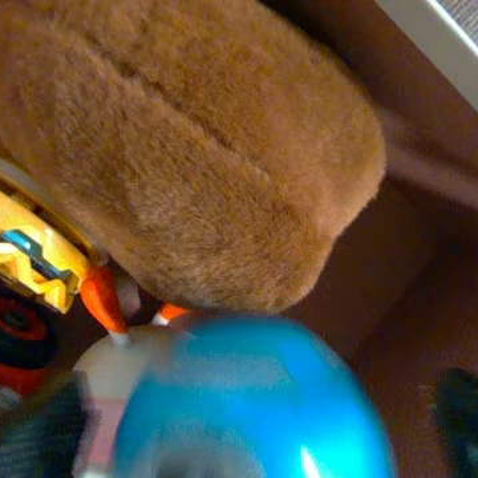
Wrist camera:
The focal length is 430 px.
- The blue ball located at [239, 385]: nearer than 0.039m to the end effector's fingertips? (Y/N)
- Y.
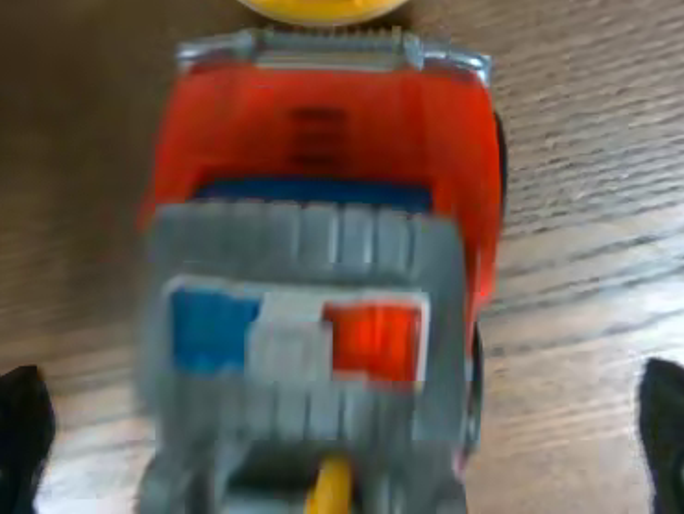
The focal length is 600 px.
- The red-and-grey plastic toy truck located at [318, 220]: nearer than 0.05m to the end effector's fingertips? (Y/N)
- Y.
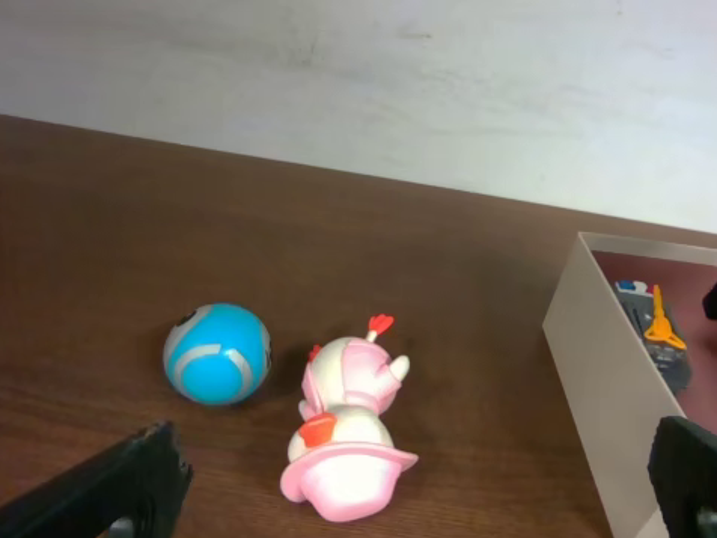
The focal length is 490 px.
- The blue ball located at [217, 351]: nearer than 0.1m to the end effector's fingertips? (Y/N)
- N.
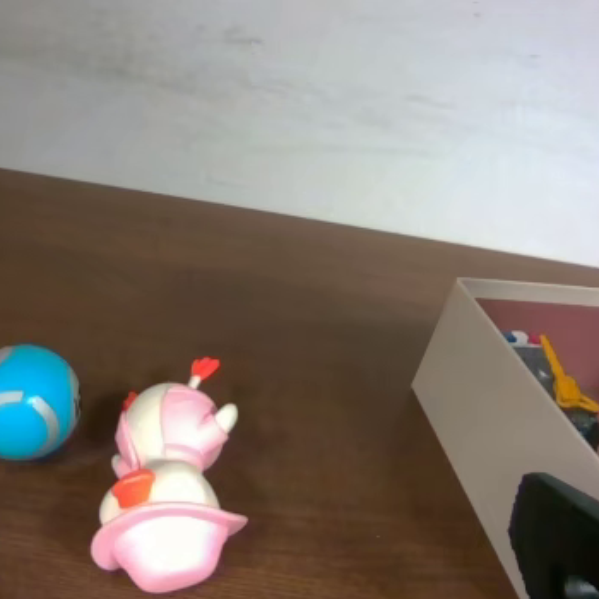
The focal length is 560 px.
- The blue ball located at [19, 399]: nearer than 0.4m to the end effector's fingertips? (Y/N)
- Y.
